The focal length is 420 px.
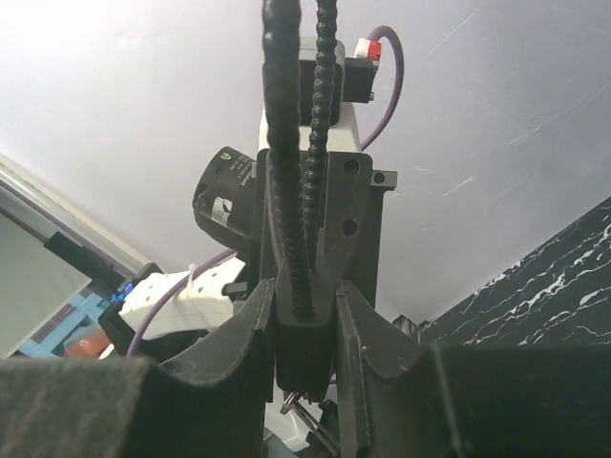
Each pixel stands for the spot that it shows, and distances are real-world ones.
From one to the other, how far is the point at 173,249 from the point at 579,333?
71.8cm

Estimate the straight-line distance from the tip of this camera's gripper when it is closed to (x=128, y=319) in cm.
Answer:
36.9

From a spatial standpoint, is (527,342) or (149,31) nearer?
(527,342)

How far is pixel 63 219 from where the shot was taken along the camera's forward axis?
2.757ft

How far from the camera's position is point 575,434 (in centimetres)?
3.0

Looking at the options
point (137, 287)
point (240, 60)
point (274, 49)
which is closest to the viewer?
point (274, 49)

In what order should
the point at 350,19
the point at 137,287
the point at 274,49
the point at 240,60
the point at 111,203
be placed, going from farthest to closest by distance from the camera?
the point at 111,203
the point at 240,60
the point at 350,19
the point at 137,287
the point at 274,49

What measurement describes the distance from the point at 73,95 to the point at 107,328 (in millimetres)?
483

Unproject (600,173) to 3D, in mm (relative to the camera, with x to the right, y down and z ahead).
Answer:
(456, -86, 625)

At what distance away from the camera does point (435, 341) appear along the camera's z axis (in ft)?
2.305

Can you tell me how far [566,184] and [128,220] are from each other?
2.642 ft

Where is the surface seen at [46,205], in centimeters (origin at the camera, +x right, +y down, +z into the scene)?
(-52.1, -4.7, 83.7)

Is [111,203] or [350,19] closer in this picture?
[350,19]

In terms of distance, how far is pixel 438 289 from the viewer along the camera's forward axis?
0.791 meters

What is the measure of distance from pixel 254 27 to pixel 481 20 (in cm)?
32.3

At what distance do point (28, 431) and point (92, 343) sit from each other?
9.039 feet

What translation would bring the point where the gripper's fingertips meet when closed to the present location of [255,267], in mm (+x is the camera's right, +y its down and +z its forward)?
(-30, 2, 94)

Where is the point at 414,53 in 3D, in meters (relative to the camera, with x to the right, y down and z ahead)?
(0.159, -0.254, 0.598)

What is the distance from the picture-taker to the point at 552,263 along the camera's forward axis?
587mm

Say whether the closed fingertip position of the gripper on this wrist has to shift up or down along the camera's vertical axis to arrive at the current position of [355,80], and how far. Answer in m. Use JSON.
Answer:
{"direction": "up", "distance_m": 0.100}

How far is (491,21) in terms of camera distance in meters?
0.559

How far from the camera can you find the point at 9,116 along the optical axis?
0.786 meters

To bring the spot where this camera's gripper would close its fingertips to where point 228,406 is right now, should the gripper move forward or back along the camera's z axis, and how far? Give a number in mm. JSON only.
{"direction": "back", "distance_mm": 93}

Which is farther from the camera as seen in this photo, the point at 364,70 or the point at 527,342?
the point at 527,342

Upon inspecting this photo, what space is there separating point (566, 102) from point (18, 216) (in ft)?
11.386

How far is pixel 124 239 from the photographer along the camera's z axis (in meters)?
0.879

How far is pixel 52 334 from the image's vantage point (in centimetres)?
266.1
